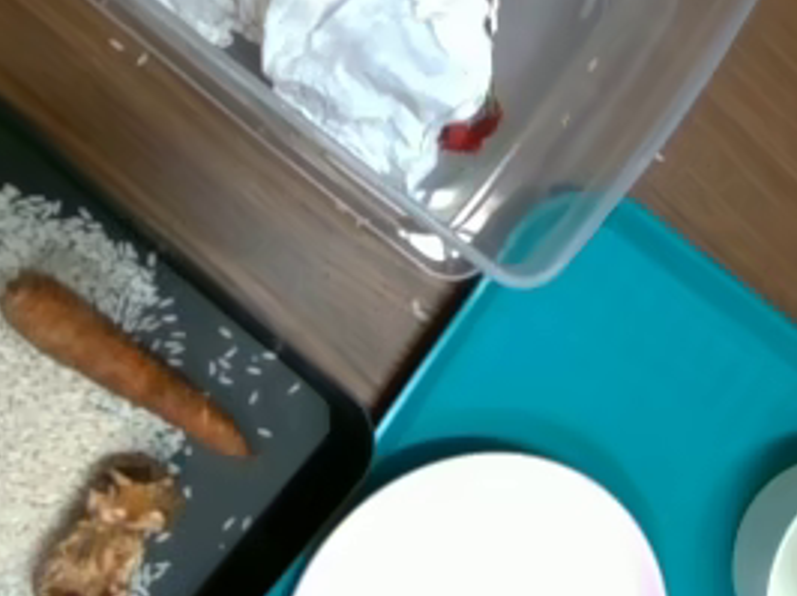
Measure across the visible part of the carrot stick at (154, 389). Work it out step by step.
Real size ~ 12.1 cm
Endpoints: (7, 285), (244, 454)
Size in the image = sqrt((244 - 7)**2 + (454 - 285)**2) = 291 px
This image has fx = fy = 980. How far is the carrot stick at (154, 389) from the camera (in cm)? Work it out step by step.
Distance from the camera = focal length * real size / size in the image = 980 * 12.1 / 291 = 40.7 cm
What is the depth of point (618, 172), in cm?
36.1
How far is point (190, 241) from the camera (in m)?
0.42
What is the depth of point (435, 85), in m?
0.40
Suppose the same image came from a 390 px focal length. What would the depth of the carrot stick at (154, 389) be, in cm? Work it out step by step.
Distance from the camera = focal length * real size / size in the image = 390 * 12.1 / 291 = 16.2 cm
